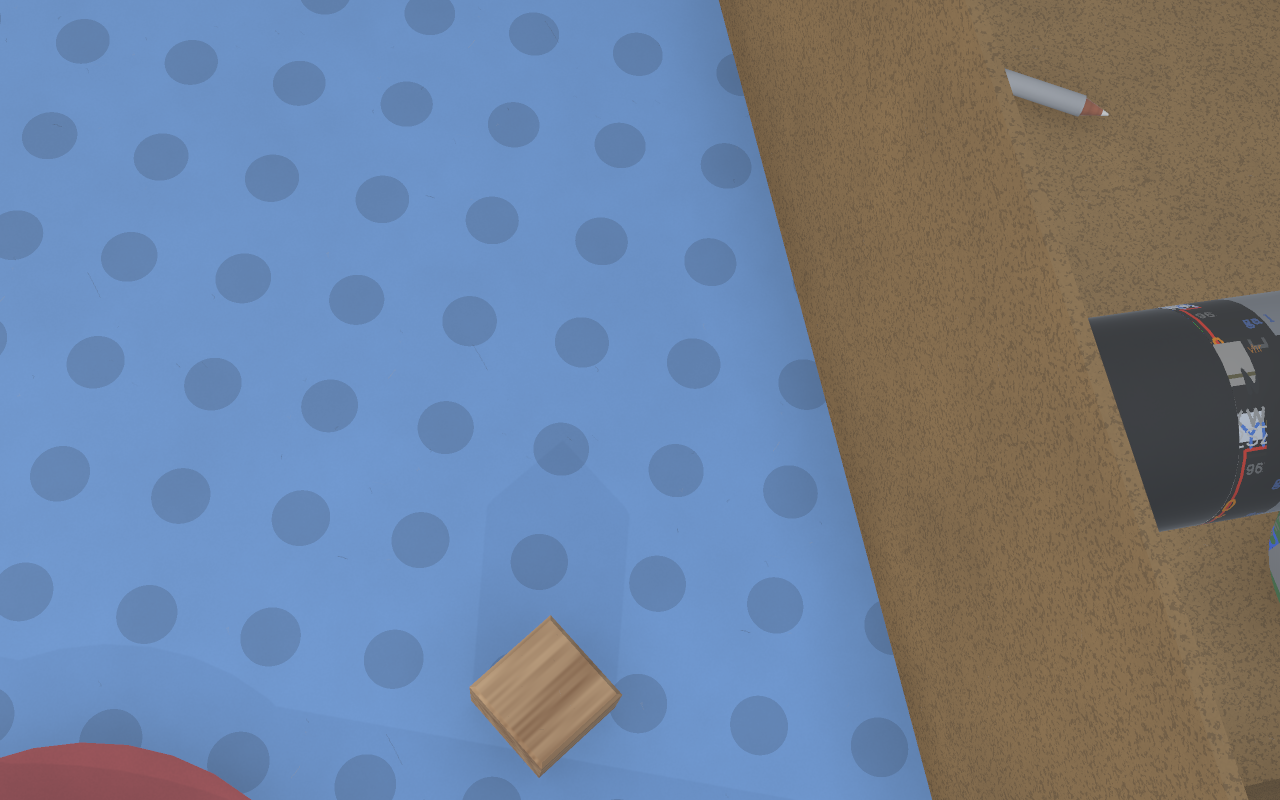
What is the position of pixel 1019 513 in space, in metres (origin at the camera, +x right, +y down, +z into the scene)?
(0.108, 0.032, 0.411)

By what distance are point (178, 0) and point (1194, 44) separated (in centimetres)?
45.1

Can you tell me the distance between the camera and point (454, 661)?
535 mm

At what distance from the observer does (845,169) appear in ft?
1.674

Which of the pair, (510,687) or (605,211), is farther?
(605,211)

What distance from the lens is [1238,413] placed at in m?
0.462

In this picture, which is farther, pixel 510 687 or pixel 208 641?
pixel 208 641

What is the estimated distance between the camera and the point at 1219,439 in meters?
0.461

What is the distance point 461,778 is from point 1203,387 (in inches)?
11.36

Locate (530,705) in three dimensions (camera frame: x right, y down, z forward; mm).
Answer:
(-38, 105, 496)

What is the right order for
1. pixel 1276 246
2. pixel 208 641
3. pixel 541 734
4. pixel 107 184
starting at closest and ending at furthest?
pixel 541 734, pixel 208 641, pixel 107 184, pixel 1276 246

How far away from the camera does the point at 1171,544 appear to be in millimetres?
574

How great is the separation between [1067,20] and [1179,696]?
1.321 feet

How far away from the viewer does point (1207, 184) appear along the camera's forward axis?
63.1 cm

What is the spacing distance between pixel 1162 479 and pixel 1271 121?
0.264m

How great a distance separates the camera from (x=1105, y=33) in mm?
652

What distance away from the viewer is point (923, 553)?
0.498m

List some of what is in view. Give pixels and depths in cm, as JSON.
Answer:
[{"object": "cube", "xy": [544, 696], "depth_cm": 49.7}]
